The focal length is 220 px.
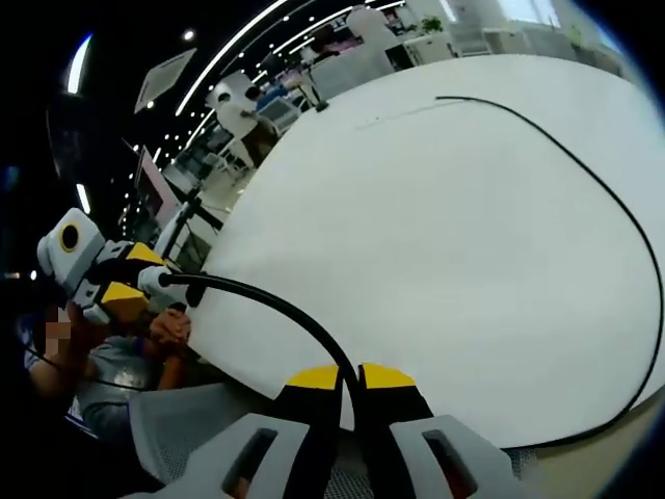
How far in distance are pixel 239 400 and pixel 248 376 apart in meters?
0.05

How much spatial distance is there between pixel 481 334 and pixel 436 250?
99 mm

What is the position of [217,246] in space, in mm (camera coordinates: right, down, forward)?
(-363, -30, 567)

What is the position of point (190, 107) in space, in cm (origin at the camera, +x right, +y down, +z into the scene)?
(-382.3, -377.6, 355.2)

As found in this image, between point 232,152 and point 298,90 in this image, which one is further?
point 232,152

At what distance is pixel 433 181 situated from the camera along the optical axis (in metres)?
0.27

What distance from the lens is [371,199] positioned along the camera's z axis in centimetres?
31.3

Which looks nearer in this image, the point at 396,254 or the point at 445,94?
the point at 396,254

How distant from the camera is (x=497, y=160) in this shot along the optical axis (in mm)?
223

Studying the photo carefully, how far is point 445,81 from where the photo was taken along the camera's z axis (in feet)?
1.44

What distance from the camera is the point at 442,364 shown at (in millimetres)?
155

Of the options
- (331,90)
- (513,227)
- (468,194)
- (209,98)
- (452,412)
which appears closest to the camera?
(452,412)

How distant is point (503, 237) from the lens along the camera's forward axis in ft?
0.58

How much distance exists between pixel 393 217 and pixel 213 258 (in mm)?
505

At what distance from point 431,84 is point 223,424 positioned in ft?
2.88

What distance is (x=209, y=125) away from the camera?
165.40 inches

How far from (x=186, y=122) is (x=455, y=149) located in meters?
6.43

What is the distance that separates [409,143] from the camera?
341 millimetres

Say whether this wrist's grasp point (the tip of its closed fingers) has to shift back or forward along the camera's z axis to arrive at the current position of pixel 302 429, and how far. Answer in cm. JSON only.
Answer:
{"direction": "back", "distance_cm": 7.7}

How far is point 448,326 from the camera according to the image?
0.17 metres

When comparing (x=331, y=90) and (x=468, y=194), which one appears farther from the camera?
(x=331, y=90)

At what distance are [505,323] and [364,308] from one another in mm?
142

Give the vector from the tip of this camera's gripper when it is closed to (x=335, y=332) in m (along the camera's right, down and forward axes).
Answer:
(-0.012, 0.019, 0.103)

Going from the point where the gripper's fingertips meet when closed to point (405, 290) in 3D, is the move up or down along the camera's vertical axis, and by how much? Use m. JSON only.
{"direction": "up", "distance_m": 0.029}

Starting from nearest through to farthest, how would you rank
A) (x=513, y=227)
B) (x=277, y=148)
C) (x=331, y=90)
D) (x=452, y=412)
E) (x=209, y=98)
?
(x=452, y=412) → (x=513, y=227) → (x=277, y=148) → (x=331, y=90) → (x=209, y=98)

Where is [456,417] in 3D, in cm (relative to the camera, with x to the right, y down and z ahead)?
(9.0, 12.7, 12.2)

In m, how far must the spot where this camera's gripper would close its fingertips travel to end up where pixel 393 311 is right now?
0.09
